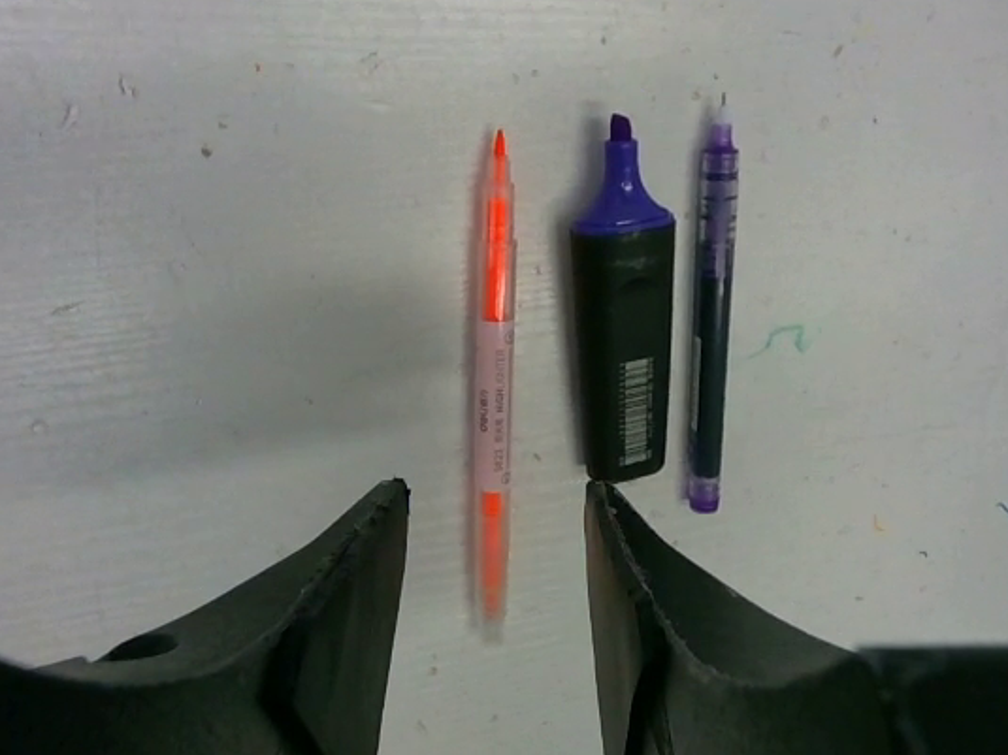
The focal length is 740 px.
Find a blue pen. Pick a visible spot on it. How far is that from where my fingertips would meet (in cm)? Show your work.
Where the fingertips would meet: pixel (506, 490), depth ≈ 14.8 cm
Blue pen: pixel (720, 157), depth ≈ 19.0 cm
Ahead = object depth - fingertip depth = 19.0 - 14.8 = 4.2 cm
Right of the fingertips ≈ 5.3 cm
Down from the fingertips ≈ -7.9 cm
Distance = sqrt(ahead^2 + right^2 + down^2) = sqrt(4.2^2 + 5.3^2 + (-7.9)^2) = 10.4 cm
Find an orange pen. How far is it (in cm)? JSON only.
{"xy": [494, 326], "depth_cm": 18.8}
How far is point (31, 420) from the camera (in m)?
0.17
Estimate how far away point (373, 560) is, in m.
0.10
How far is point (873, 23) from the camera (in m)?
0.20
